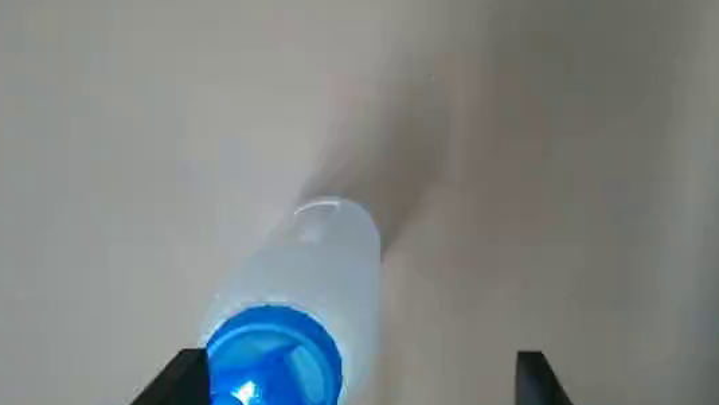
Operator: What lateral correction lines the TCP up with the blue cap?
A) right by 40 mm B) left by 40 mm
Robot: B)
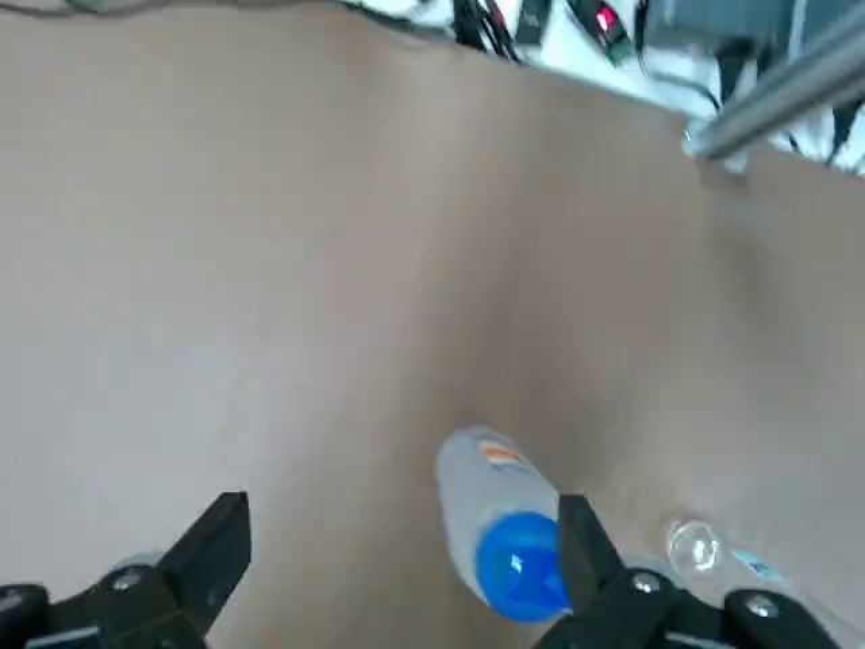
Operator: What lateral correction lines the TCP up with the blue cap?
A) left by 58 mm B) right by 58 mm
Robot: B)
